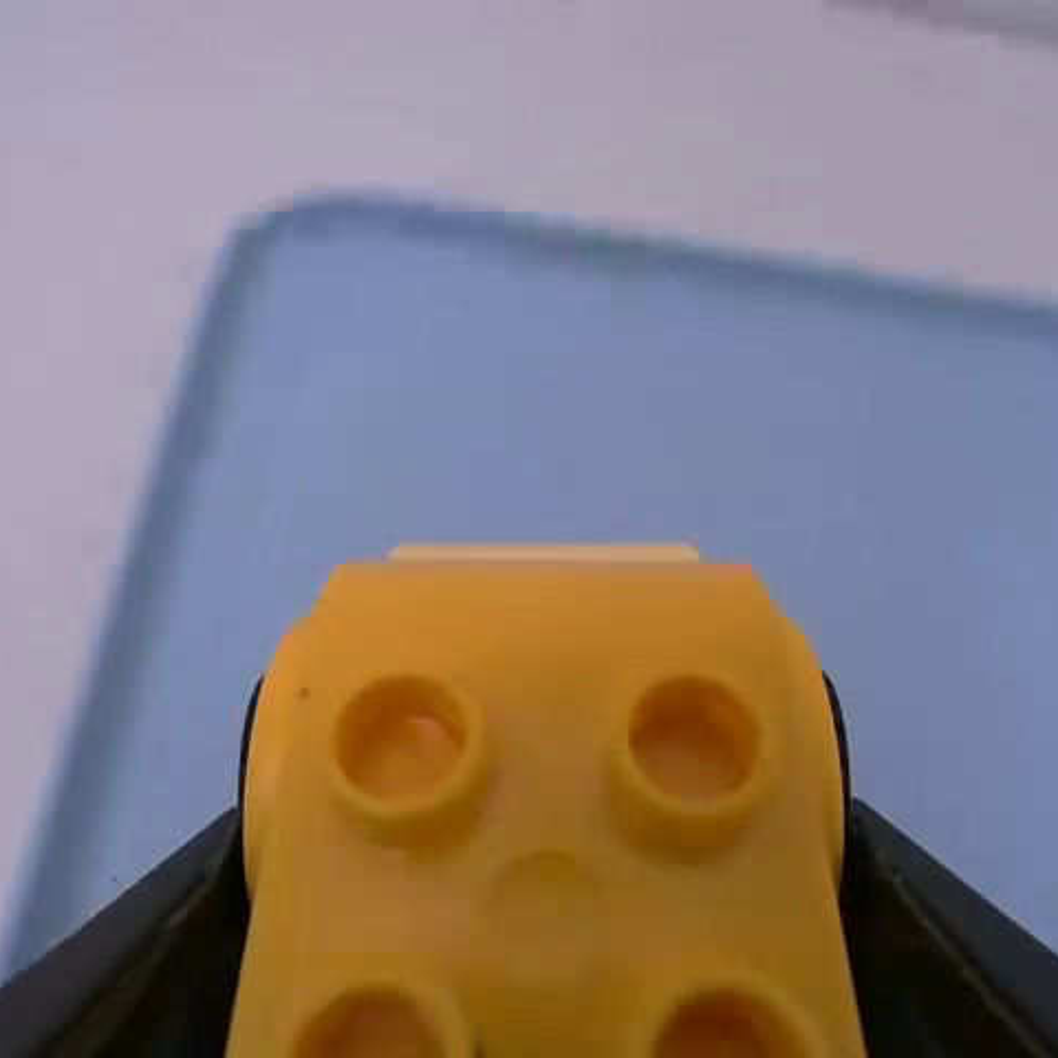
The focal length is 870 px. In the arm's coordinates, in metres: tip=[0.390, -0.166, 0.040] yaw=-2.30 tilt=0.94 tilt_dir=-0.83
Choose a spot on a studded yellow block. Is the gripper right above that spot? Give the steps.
Studded yellow block: pixel (552, 761)
Spot straight below the gripper: (549, 856)
Error right in the picture ≈ -0.003 m
Error up in the picture ≈ 0.004 m
Picture right, in the arm's axes = (cos(yaw), sin(yaw)) = (cos(-2.30), sin(-2.30)) = (-0.666, -0.746)
Picture up, in the arm's axes = (-sin(yaw), cos(yaw)) = (0.746, -0.666)
Move = error right × picture right + error up × picture up = -0.003 × (-0.666, -0.746) + 0.004 × (0.746, -0.666) = (0.005, 0.000) m
New position = tip + move = (0.390, -0.166) + (0.005, 0.000) = (0.395, -0.166) m
Length of the move = √(0.005² + 0.000²) = 0.005 m
Lined up (within 0.02 m)? 0.005 < 0.02, so yes
